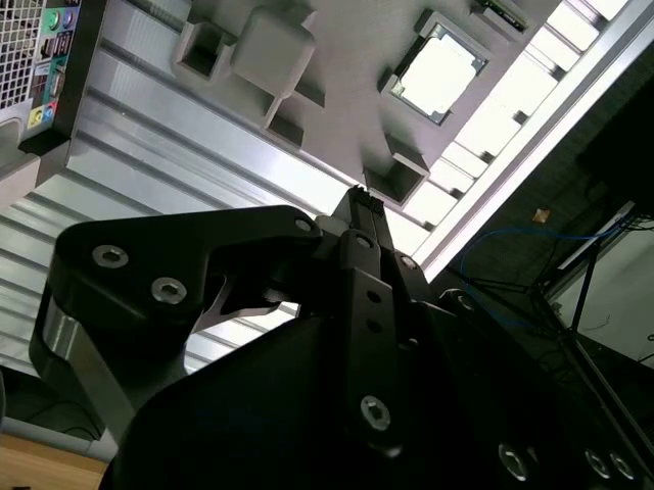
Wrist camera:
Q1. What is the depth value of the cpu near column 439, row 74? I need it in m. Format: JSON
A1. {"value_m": 0.287}

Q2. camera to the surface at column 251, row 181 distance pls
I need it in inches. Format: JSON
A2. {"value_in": 13.9}

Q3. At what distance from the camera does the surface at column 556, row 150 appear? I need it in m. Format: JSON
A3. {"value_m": 1.182}

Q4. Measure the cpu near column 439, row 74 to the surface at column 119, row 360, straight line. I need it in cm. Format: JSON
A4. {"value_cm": 28.2}

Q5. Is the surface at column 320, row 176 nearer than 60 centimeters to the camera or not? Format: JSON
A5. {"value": true}

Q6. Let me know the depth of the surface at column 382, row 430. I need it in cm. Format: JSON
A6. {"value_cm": 6.5}

